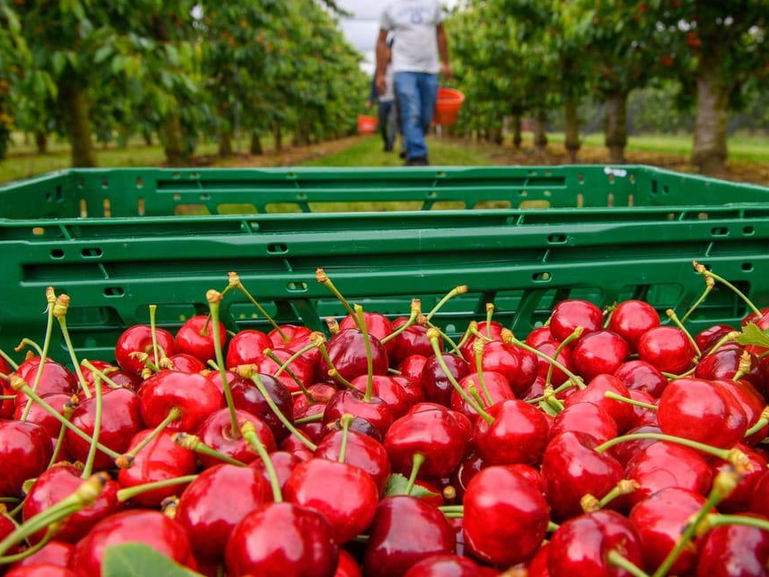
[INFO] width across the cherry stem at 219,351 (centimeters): 0.2
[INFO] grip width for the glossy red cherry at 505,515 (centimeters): 2.6
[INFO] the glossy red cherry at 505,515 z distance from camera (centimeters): 21.7
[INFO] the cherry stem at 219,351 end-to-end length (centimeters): 4.3
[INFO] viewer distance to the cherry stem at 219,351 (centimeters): 23.9
